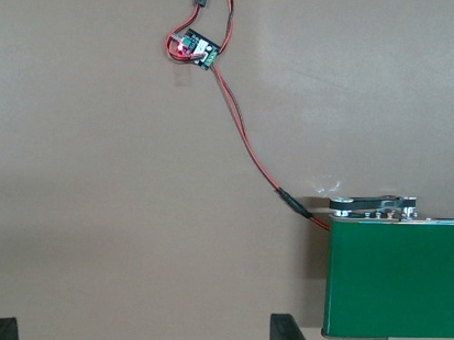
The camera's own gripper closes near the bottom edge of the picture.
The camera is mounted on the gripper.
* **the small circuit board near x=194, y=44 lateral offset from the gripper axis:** right: 4 centimetres
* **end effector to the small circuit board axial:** 41 centimetres
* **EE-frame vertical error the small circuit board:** up: 18 centimetres
